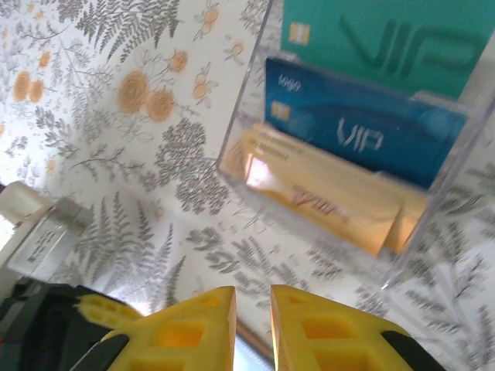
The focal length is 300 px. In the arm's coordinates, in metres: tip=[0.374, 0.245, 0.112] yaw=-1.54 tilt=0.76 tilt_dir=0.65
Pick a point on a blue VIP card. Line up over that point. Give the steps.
Blue VIP card: pixel (384, 131)
Spot straight below the gripper: (330, 267)
Error right in the image ≈ 0.038 m
Error up in the image ≈ 0.062 m
Image right, in the arm's axes = (cos(yaw), sin(yaw)) = (cos(-1.54), sin(-1.54)) = (0.031, -1.000)
Image up, in the arm's axes = (-sin(yaw), cos(yaw)) = (1.000, 0.031)
Move = error right × image right + error up × image up = 0.038 × (0.031, -1.000) + 0.062 × (1.000, 0.031) = (0.063, -0.036) m
New position = tip + move = (0.374, 0.245) + (0.063, -0.036) = (0.437, 0.209) m
Length of the move = √(0.063² + (-0.036)²) = 0.073 m
Lined up before the move (within 0.02 m)? 0.073 ≥ 0.02, so no
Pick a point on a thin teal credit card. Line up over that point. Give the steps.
Thin teal credit card: pixel (416, 45)
Spot straight below the gripper: (330, 267)
Error right in the image ≈ 0.053 m
Error up in the image ≈ 0.091 m
Image right, in the arm's axes = (cos(yaw), sin(yaw)) = (cos(-1.54), sin(-1.54)) = (0.031, -1.000)
Image up, in the arm's axes = (-sin(yaw), cos(yaw)) = (1.000, 0.031)
Move = error right × image right + error up × image up = 0.053 × (0.031, -1.000) + 0.091 × (1.000, 0.031) = (0.093, -0.050) m
New position = tip + move = (0.374, 0.245) + (0.093, -0.050) = (0.467, 0.195) m
Length of the move = √(0.093² + (-0.050)²) = 0.106 m
Lined up before the move (within 0.02 m)? 0.106 ≥ 0.02, so no
